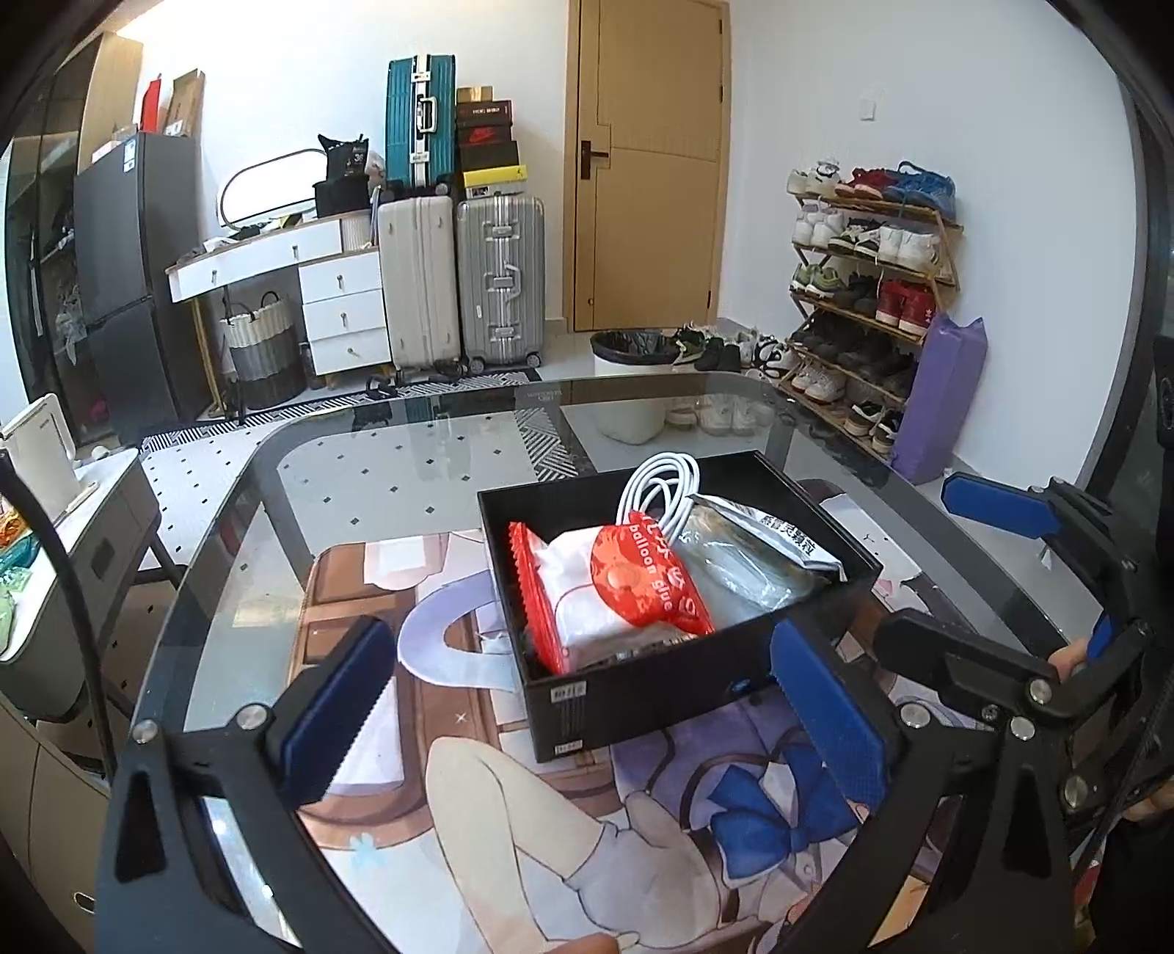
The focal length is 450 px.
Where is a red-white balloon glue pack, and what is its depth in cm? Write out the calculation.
Pixel: (624, 588)
Edge pixels: (523, 603), (678, 560)
Size in pixels = √((678 - 523)² + (603 - 560)²) = 161 px
Real size ≈ 5.9 cm
Distance from the camera = focal length × real size / size in pixels = 450 × 5.9 / 161 = 16.5 cm
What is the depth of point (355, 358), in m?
1.632
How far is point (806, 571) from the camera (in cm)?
19.1
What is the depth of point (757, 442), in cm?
47.7
